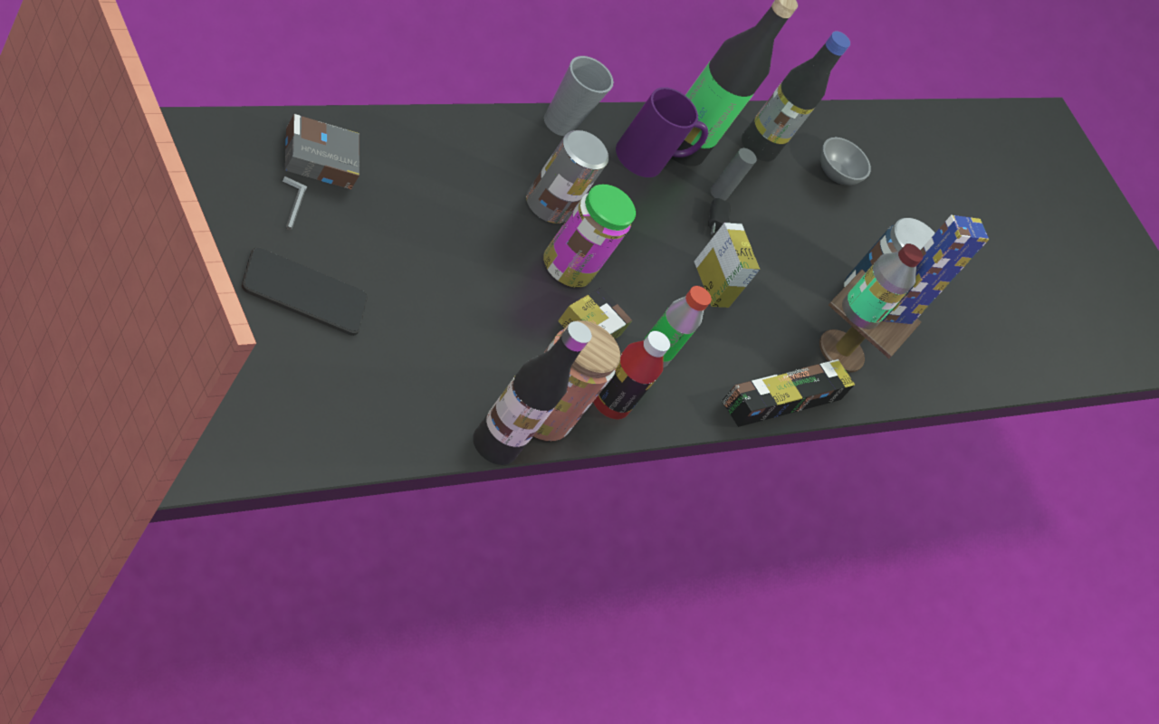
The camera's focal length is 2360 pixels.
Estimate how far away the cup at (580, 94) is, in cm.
324.1
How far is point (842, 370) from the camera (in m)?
3.18
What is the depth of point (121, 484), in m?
2.58
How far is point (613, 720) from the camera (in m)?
3.69
